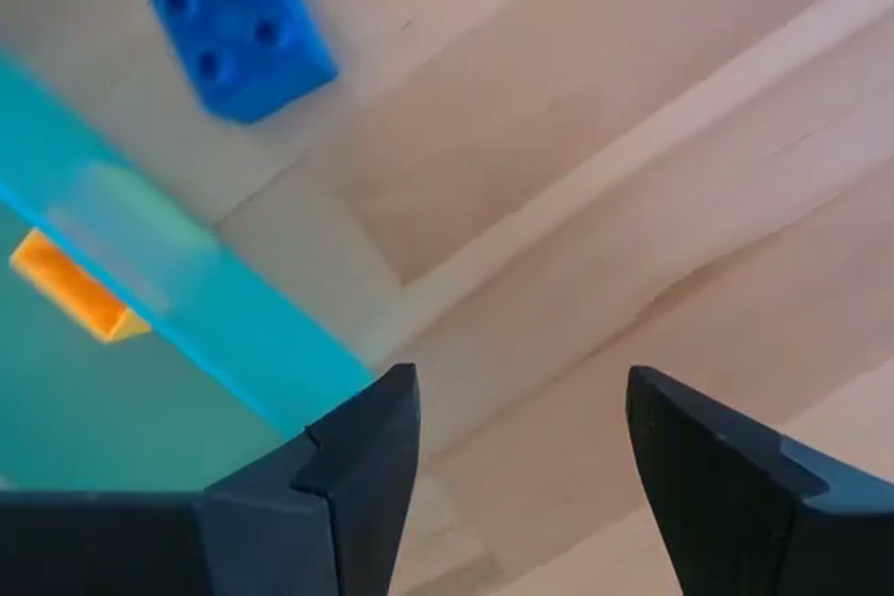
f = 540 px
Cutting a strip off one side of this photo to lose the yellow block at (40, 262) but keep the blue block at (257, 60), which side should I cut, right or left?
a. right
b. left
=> b. left
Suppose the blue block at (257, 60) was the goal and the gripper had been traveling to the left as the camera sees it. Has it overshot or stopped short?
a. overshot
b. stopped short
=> b. stopped short
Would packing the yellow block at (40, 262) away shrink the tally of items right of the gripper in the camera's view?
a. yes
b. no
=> b. no
